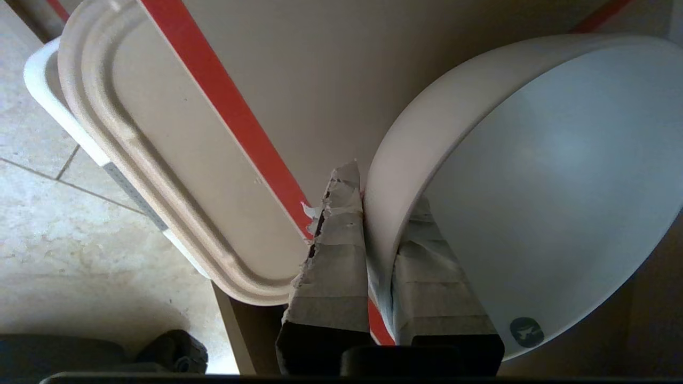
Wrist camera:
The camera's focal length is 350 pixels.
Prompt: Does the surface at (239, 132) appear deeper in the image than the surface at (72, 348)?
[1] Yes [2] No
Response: [2]

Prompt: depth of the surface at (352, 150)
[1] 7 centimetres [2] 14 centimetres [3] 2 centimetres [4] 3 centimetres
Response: [2]

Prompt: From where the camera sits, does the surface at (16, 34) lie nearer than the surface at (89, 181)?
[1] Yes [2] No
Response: [1]

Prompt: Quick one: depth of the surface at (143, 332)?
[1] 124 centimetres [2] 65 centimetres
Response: [2]

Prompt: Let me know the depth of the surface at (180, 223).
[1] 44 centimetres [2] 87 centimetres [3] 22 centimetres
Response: [3]

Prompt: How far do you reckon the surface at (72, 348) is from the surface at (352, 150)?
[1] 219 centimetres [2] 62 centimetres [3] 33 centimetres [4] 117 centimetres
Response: [2]

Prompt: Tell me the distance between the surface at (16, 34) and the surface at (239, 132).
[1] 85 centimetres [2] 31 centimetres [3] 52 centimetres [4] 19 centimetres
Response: [3]

